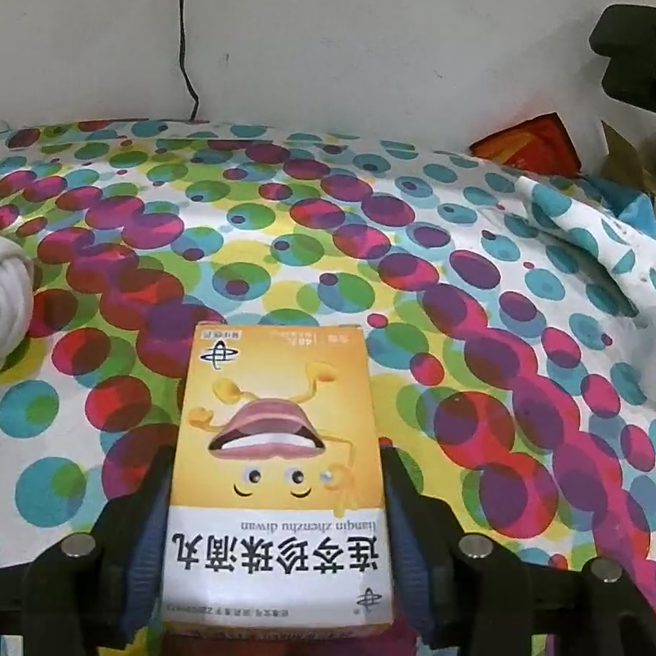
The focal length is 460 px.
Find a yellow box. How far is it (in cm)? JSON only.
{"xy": [277, 521], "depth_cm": 9.6}
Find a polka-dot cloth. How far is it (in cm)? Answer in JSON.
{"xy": [497, 295], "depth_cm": 19.8}
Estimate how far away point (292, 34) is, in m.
0.254
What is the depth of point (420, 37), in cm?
24.6
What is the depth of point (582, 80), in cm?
24.2
